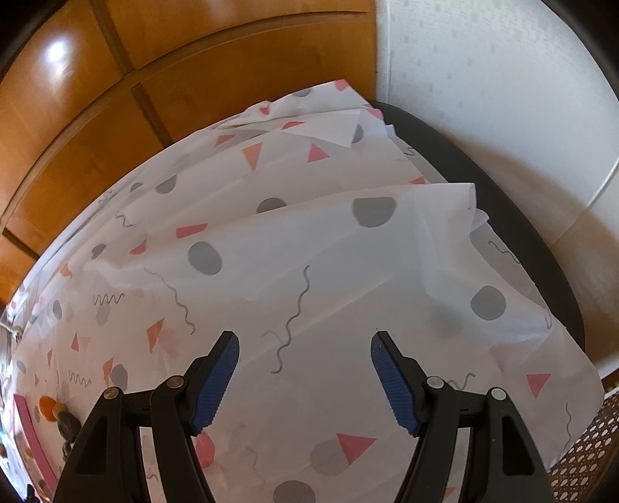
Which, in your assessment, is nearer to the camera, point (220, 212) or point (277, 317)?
point (277, 317)

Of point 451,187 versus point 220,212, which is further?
point 220,212

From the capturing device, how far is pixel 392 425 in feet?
0.441

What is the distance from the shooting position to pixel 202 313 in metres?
0.188

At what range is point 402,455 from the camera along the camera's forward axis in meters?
0.122

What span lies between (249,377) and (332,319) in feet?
0.250

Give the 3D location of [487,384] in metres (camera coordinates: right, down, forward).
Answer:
(0.146, 0.091, 0.130)

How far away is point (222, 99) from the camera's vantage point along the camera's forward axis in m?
0.270

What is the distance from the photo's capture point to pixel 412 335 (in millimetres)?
159

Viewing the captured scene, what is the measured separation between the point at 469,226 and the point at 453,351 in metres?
0.115

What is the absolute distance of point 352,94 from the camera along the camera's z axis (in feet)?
0.732

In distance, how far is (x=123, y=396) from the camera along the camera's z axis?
6.1 cm

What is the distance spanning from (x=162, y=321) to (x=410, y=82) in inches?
19.13

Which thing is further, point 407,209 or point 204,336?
point 204,336

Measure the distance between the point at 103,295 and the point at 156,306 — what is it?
4.09 inches

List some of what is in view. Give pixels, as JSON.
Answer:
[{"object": "small orange", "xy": [47, 405]}]

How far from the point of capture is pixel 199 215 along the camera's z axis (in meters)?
0.233

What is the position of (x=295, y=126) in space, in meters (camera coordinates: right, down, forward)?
(-0.010, -0.164, 0.238)
